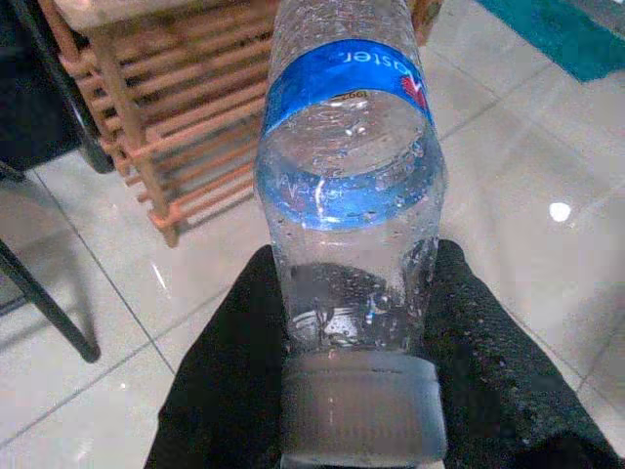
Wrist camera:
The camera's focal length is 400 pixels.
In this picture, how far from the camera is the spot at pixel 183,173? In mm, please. Around 802 mm.
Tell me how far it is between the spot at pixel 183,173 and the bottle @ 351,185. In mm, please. 785 mm or so.
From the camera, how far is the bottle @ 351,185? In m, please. I'd say 0.072 m.
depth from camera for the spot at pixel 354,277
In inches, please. Roughly 2.8 in.
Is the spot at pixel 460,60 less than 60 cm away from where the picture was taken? nope
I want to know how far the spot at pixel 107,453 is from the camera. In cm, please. Roughly 58.3 cm.
